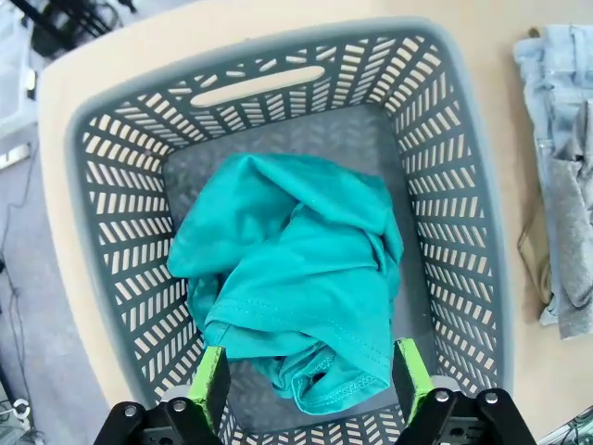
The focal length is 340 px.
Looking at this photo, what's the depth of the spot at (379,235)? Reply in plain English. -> Somewhere near 25.0 cm.
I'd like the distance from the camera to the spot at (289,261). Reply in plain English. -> About 22.7 cm from the camera.
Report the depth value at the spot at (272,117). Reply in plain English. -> 26.7 cm, roughly.
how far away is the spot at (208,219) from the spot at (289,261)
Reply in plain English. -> That's roughly 6.9 cm.
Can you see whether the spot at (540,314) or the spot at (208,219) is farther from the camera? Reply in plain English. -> My answer is the spot at (540,314).
